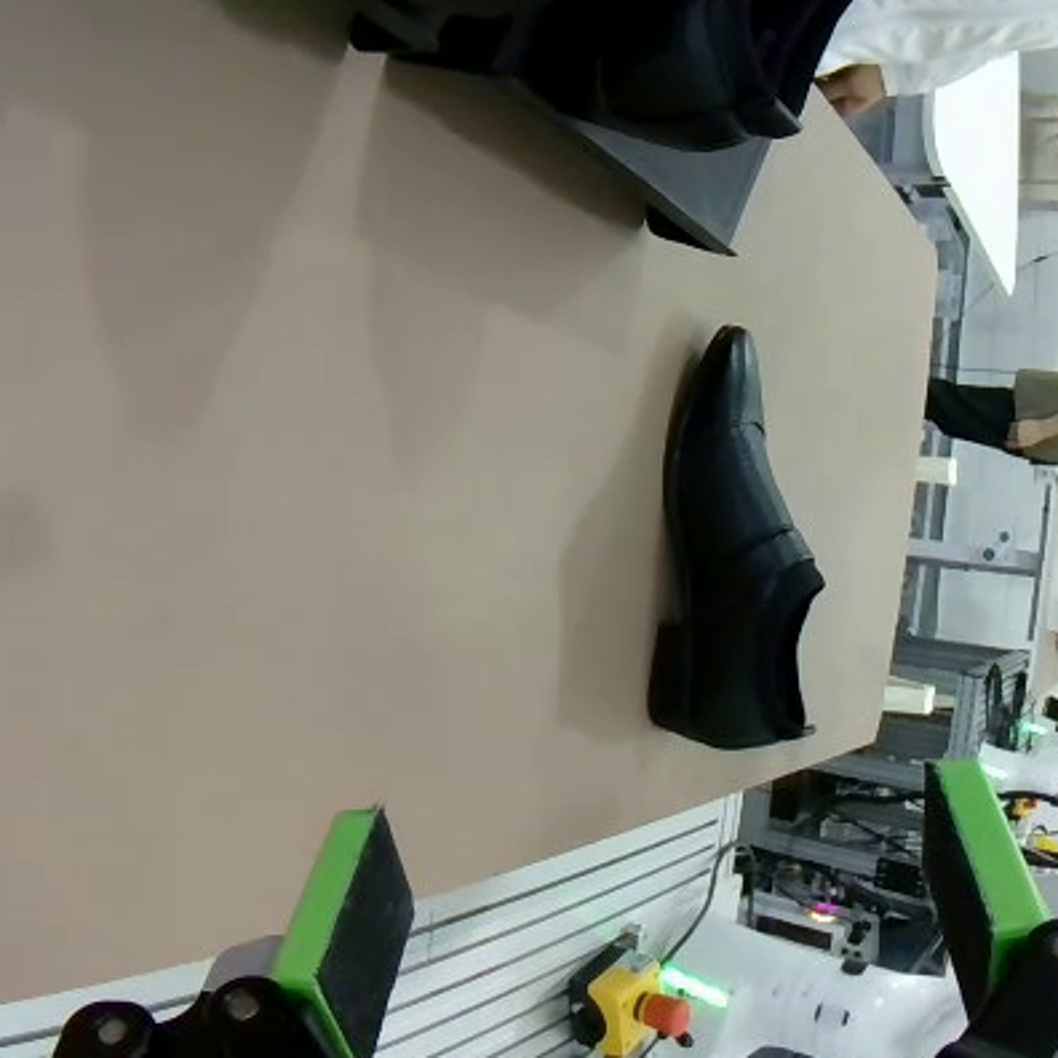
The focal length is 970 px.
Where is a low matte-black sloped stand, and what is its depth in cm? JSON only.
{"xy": [693, 196], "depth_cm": 47.5}
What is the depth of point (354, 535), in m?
0.400
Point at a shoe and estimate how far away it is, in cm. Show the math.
Location: (725, 677)
Edges: (728, 747), (755, 345)
Size in pixels = sqrt((755 - 728)**2 + (747 - 345)**2) = 403 px
Actual size ~ 26.6 cm
Depth = focal length * actual size / size in pixels = 970 * 26.6 / 403 = 64.0 cm
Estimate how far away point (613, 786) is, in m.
0.605
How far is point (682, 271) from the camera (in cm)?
60.6
